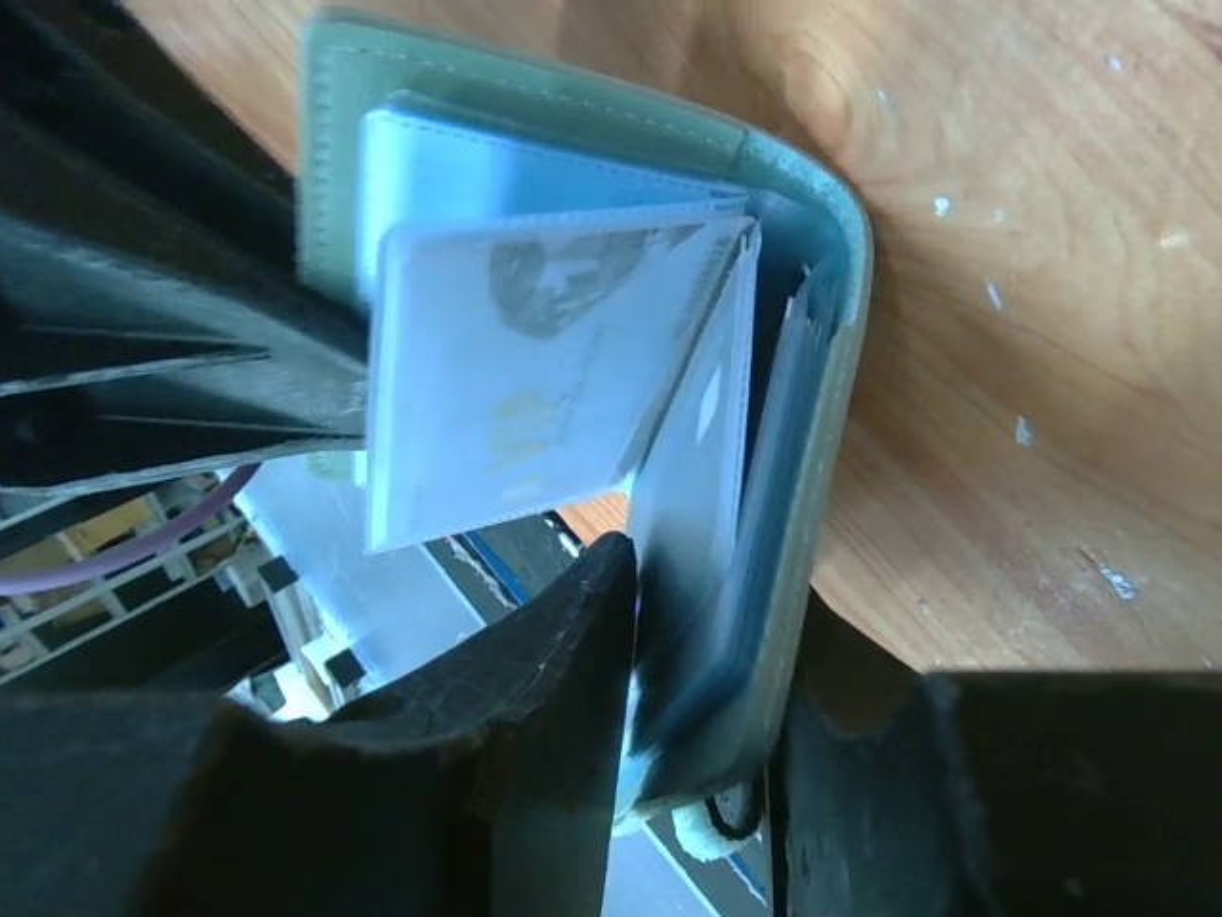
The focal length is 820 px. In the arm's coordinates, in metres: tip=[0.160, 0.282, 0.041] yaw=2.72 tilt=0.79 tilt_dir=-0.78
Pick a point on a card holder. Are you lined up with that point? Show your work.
Card holder: pixel (375, 62)
Spot straight below the gripper: (788, 483)
Offset right in the picture ≈ -0.027 m
Offset up in the picture ≈ 0.083 m
Picture right, in the arm's axes = (cos(yaw), sin(yaw)) = (cos(2.72), sin(2.72)) = (-0.912, 0.409)
Picture up, in the arm's axes = (-sin(yaw), cos(yaw)) = (-0.409, -0.912)
Move = offset right * picture right + offset up * picture up = -0.027 * (-0.912, 0.409) + 0.083 * (-0.409, -0.912) = (-0.009, -0.087) m
Target = tip + move = (0.160, 0.282) + (-0.009, -0.087) = (0.151, 0.195) m
Distance to move = sqrt((-0.009)^2 + (-0.087)^2) = 0.087 m
Lined up (within 0.02 m)? 0.087 >= 0.02, so no
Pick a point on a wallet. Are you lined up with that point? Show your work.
Wallet: pixel (598, 256)
Spot straight below the gripper: (788, 483)
Offset right in the picture ≈ -0.001 m
Offset up in the picture ≈ 0.060 m
Picture right, in the arm's axes = (cos(yaw), sin(yaw)) = (cos(2.72), sin(2.72)) = (-0.912, 0.409)
Picture up, in the arm's axes = (-sin(yaw), cos(yaw)) = (-0.409, -0.912)
Move = offset right * picture right + offset up * picture up = -0.001 * (-0.912, 0.409) + 0.060 * (-0.409, -0.912) = (-0.024, -0.055) m
Target = tip + move = (0.160, 0.282) + (-0.024, -0.055) = (0.136, 0.227) m
Distance to move = sqrt((-0.024)^2 + (-0.055)^2) = 0.060 m
Lined up (within 0.02 m)? 0.060 >= 0.02, so no
